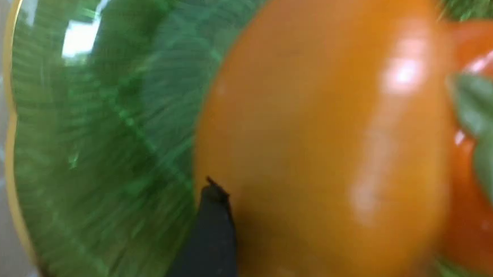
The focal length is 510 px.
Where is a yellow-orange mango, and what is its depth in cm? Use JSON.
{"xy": [328, 133], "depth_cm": 10.1}
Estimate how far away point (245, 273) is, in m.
0.10
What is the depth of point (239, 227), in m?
0.11
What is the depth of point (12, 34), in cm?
20.8
